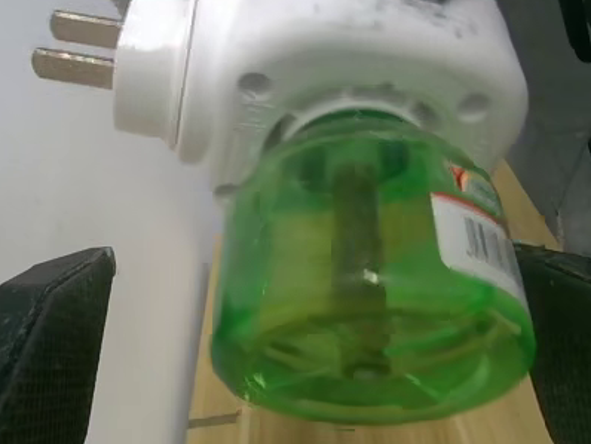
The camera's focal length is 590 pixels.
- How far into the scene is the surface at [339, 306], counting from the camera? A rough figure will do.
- Approximately 3 inches.
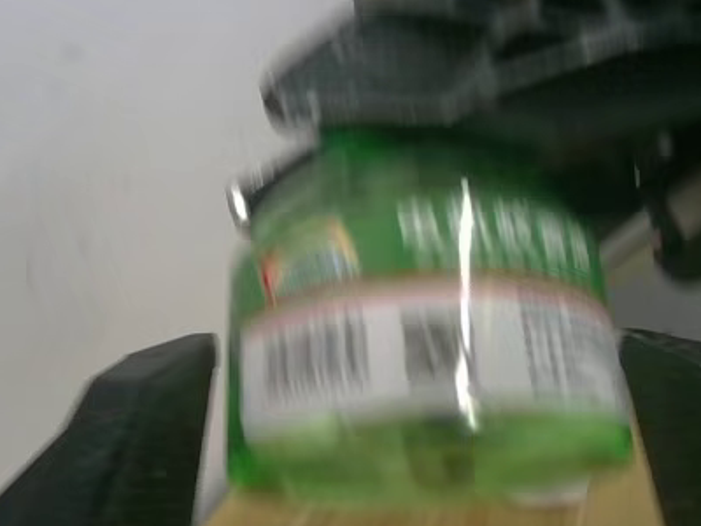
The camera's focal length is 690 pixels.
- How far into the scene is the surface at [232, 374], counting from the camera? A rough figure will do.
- Approximately 3 inches.
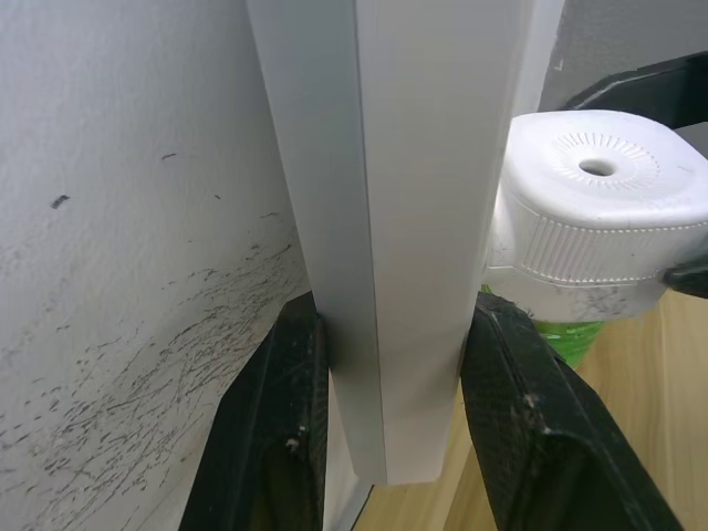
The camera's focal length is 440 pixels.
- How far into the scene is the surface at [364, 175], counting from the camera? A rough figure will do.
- Approximately 2 inches.
